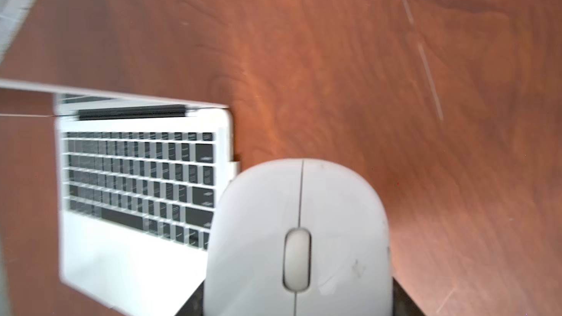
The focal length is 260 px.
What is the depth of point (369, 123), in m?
0.176
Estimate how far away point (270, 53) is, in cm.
21.1
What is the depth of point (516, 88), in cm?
14.0
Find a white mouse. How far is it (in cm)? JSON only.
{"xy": [299, 283], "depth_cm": 7.8}
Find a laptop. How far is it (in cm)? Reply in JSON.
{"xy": [146, 167], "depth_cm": 27.5}
